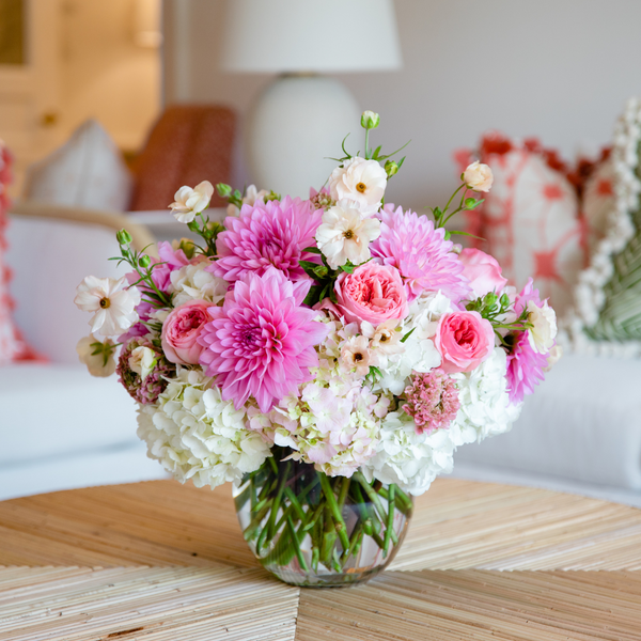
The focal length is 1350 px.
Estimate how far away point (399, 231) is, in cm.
119.8
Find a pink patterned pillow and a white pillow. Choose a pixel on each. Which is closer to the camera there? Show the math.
Pink patterned pillow: pixel (529, 217), depth ≈ 243.6 cm
White pillow: pixel (82, 173), depth ≈ 366.6 cm
Comparison: 243.6 < 366.6
Answer: pink patterned pillow
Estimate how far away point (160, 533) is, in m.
1.45
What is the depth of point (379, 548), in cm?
128.1
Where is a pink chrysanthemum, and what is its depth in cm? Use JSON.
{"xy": [262, 340], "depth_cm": 115.1}
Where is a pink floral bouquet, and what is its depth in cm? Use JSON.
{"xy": [319, 355], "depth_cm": 118.4}
